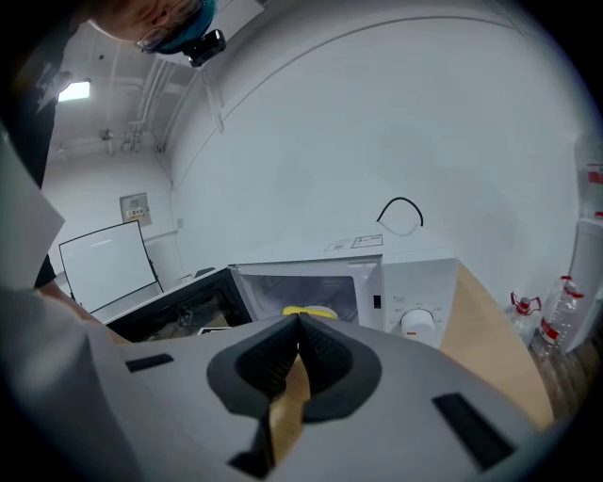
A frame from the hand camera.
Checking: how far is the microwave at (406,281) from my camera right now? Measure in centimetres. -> 12.0 cm
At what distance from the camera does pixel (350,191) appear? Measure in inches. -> 24.9 in
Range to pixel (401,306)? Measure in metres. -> 0.126 m
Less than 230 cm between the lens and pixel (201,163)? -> yep
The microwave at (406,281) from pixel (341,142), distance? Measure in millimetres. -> 695 mm
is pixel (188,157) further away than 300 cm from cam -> nope
